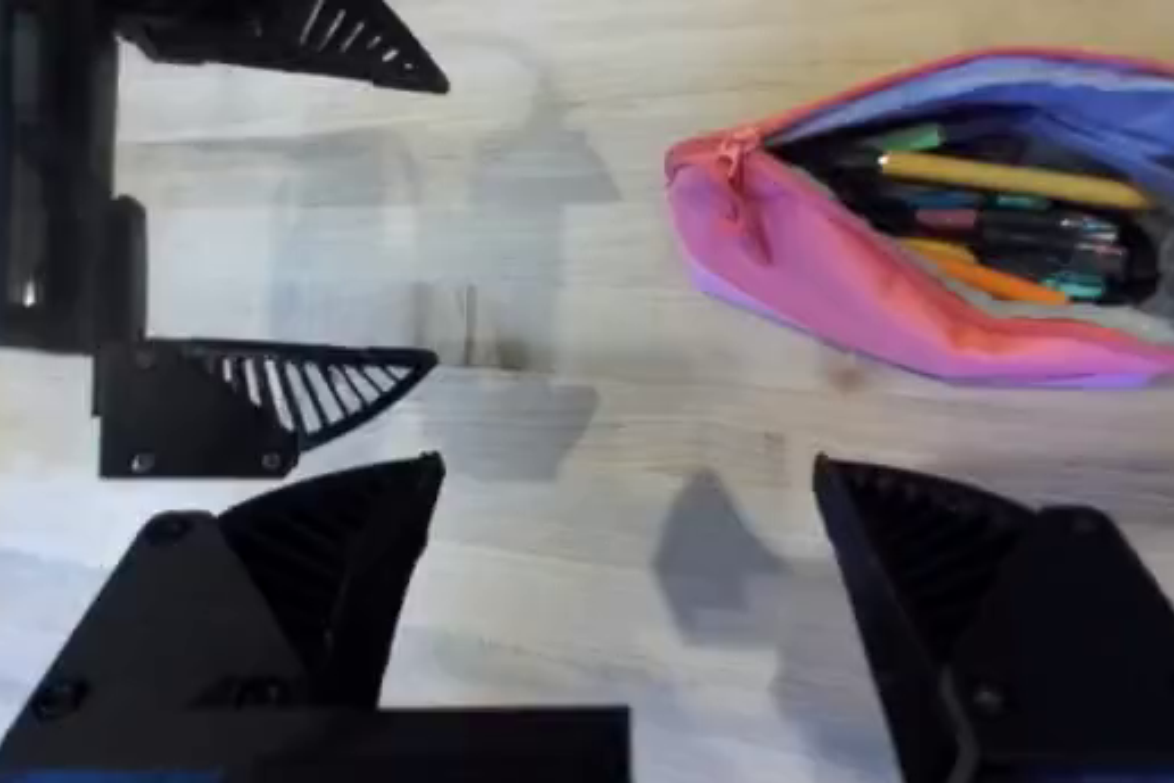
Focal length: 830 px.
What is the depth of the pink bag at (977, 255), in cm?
28.8
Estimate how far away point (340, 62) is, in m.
0.28
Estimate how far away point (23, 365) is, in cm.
55.9
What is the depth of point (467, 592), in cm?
42.3
